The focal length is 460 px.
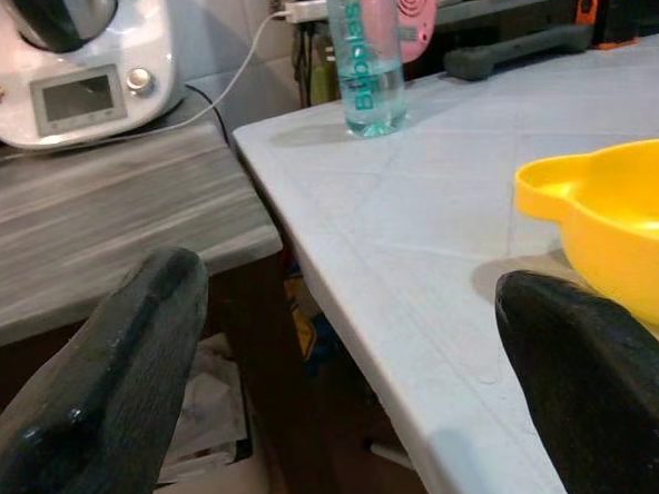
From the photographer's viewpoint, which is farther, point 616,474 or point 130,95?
point 130,95

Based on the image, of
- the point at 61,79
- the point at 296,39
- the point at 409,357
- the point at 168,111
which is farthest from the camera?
the point at 296,39

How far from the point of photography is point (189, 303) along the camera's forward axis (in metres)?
0.09

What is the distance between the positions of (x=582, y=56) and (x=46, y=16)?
28.12 inches

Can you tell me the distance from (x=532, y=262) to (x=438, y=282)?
52 mm

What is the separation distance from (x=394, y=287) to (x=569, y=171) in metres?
0.11

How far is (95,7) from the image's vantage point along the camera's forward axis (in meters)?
0.63

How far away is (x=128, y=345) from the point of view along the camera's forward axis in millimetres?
65

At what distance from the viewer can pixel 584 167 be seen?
23.3cm

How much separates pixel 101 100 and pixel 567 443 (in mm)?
687

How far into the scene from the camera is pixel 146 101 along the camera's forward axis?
2.030ft

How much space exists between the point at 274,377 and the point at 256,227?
159 millimetres

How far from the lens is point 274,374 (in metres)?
0.42

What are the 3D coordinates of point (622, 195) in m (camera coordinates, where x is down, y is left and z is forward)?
(-0.027, -0.152, 0.235)

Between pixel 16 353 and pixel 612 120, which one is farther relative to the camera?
pixel 612 120

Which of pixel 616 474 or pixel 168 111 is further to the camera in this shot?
pixel 168 111

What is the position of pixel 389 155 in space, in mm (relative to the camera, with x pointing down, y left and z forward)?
(-86, -56, 425)

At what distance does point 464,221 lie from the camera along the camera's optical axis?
0.29m

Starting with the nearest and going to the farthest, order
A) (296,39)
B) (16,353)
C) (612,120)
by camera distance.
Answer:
(16,353)
(612,120)
(296,39)

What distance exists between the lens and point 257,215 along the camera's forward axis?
0.36 m

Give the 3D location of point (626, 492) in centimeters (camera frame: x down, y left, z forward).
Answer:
(3.4, -4.1, 6.2)

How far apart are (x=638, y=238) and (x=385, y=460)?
34.23 inches

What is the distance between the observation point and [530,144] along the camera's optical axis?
1.267ft
